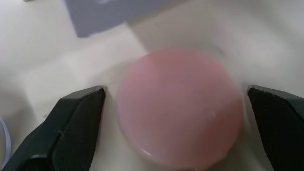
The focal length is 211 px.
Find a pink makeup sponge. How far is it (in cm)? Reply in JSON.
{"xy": [179, 107], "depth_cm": 8.6}
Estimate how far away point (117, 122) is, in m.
0.09
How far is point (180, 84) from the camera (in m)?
0.09
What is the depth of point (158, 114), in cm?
8.5
